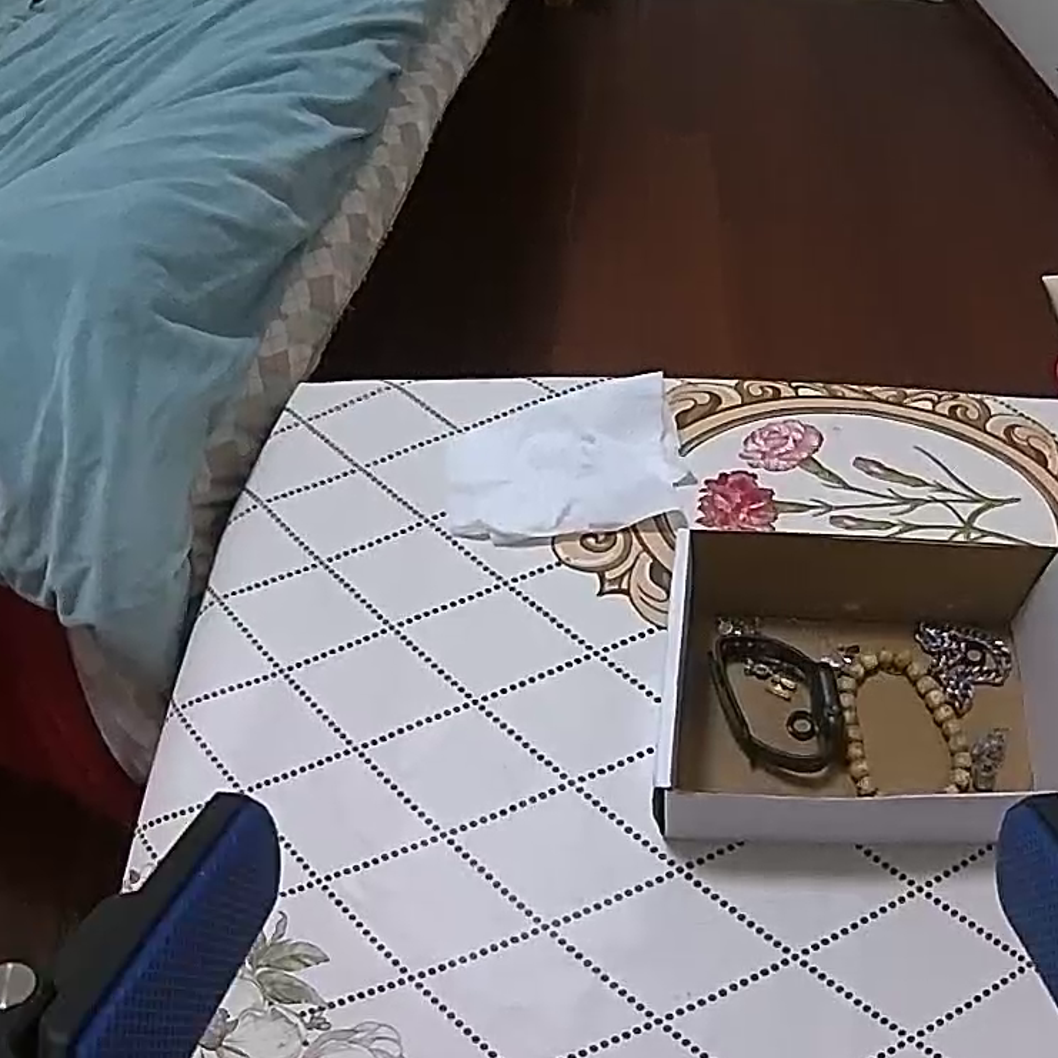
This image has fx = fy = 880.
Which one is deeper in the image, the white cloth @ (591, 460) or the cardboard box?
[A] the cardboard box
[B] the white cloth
[B] the white cloth
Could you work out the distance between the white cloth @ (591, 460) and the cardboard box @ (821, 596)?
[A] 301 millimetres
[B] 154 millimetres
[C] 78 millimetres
[B] 154 millimetres
